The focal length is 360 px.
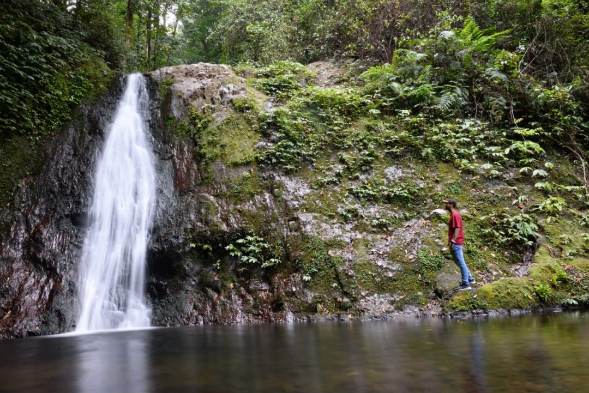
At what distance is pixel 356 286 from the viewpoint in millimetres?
7152

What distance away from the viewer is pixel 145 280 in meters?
7.73

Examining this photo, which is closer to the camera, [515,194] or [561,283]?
[561,283]

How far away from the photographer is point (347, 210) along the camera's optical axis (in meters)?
8.47

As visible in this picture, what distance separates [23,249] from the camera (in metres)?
7.47

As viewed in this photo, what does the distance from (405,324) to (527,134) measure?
7.07 meters

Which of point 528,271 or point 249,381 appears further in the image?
point 528,271

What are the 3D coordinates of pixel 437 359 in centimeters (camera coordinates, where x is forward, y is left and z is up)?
(310, -122, -139)

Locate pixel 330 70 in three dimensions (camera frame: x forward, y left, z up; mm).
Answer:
(14492, -1448, 5052)

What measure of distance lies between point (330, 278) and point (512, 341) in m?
3.91

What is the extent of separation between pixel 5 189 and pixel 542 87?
14438mm

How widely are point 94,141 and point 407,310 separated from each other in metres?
8.82

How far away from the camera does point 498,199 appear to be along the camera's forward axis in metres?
8.52

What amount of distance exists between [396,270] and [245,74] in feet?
29.2

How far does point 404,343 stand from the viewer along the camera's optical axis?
4000mm

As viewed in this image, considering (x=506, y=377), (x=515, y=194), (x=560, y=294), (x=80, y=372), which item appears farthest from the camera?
(x=515, y=194)

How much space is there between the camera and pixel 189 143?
9984 millimetres

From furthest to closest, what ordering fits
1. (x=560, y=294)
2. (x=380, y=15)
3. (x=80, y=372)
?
(x=380, y=15) → (x=560, y=294) → (x=80, y=372)

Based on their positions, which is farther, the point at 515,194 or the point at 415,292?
the point at 515,194

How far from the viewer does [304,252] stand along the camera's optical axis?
7.67 metres

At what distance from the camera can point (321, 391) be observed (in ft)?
7.80

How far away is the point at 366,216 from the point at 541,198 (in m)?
4.15

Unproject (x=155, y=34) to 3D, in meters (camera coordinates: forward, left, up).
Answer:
(17.16, 6.56, 7.68)
